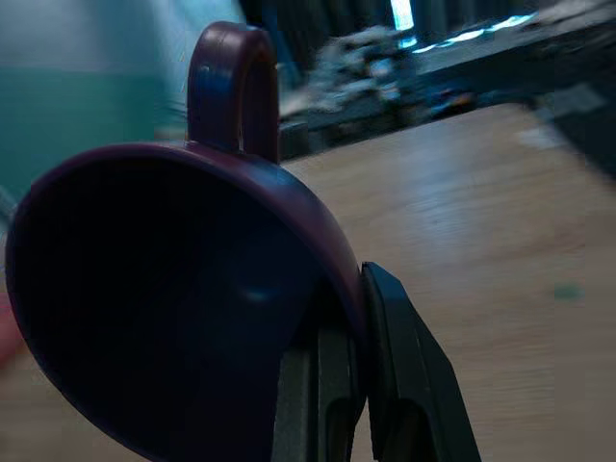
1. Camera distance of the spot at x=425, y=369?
Maybe 68mm.
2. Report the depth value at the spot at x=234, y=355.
It's about 133mm away.
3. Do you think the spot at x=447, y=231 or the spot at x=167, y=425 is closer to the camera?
I'd say the spot at x=167, y=425.
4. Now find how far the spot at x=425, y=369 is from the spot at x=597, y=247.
Around 253mm, point to point.
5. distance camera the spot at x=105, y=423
95mm.
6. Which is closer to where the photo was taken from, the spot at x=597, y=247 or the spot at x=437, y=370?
Pretty sure it's the spot at x=437, y=370.
